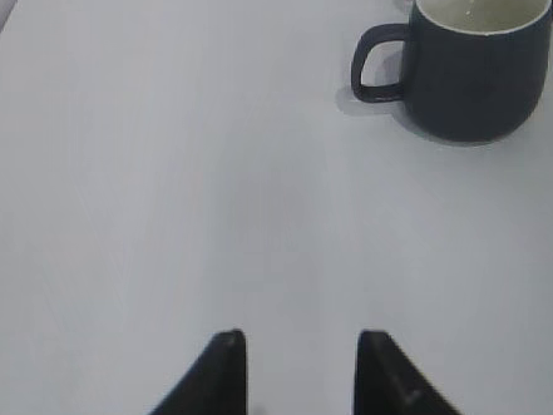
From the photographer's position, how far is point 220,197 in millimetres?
387

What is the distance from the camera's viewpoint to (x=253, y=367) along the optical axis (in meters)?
0.306

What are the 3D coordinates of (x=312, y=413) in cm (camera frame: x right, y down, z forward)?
(1.7, 9.6, 28.7)

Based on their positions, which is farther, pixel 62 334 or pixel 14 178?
pixel 14 178

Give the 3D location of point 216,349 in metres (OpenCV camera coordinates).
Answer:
(-0.010, 0.025, 0.107)

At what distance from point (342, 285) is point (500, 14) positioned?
211 mm

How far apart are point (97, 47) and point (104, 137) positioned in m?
0.119

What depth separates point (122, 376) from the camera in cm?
31.1

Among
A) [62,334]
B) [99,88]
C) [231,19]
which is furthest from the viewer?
[231,19]

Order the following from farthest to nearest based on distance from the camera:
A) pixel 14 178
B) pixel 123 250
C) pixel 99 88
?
1. pixel 99 88
2. pixel 14 178
3. pixel 123 250

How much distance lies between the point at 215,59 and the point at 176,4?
9.8 cm

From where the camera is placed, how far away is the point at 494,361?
29.5 cm

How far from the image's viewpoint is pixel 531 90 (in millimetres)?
361

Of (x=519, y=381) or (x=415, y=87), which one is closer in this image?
(x=519, y=381)

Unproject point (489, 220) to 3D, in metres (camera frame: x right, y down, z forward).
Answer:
(0.122, 0.007, 0.353)

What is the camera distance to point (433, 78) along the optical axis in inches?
14.81

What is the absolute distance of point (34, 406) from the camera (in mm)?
305

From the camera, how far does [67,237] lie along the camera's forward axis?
378 mm

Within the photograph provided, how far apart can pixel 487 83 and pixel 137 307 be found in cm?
23.7

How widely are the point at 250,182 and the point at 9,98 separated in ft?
0.718

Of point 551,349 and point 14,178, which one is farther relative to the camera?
point 14,178

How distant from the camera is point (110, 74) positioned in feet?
1.609

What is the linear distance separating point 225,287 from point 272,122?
0.462ft
